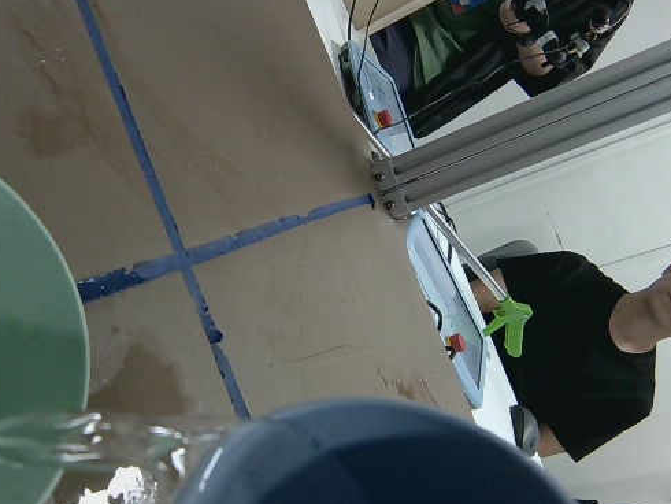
The distance from the camera to pixel [452, 17] is 148.0 cm.
Of pixel [223, 318] and pixel [558, 371], the one farther from the camera is pixel [558, 371].
The z-distance from the camera to pixel [52, 425] is 19.5 cm.
